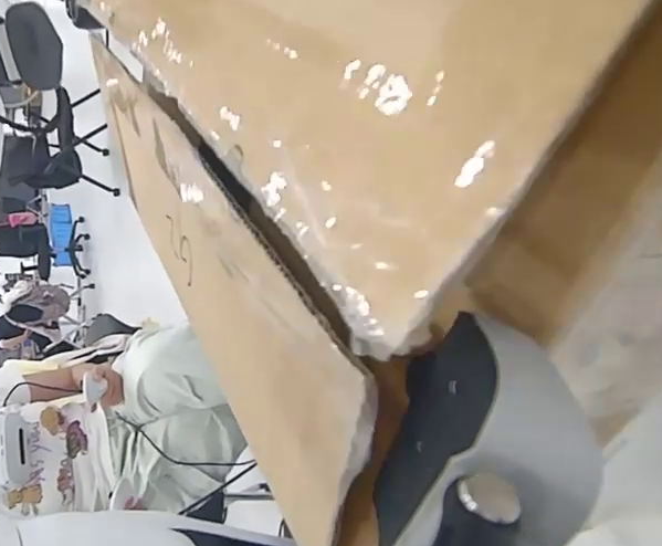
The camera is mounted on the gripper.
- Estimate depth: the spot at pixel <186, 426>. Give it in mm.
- 952 mm
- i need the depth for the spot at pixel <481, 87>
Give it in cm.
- 9 cm
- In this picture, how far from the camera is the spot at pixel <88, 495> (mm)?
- 995 mm
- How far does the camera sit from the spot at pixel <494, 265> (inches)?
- 5 in
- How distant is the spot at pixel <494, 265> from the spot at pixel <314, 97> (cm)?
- 5 cm
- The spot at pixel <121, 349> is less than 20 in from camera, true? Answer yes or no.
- no
